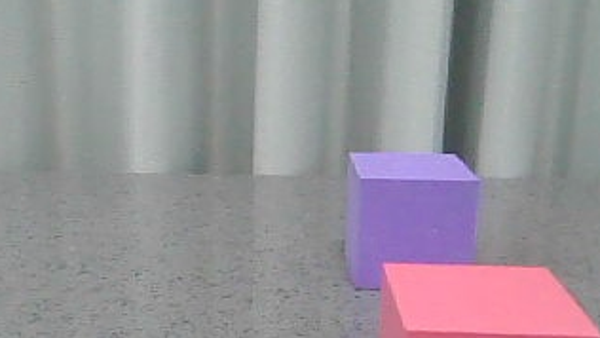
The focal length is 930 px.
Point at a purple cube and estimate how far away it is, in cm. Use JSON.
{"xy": [412, 202], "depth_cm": 47.0}
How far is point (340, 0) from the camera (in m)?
0.685
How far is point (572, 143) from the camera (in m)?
0.732
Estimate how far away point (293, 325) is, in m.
0.439
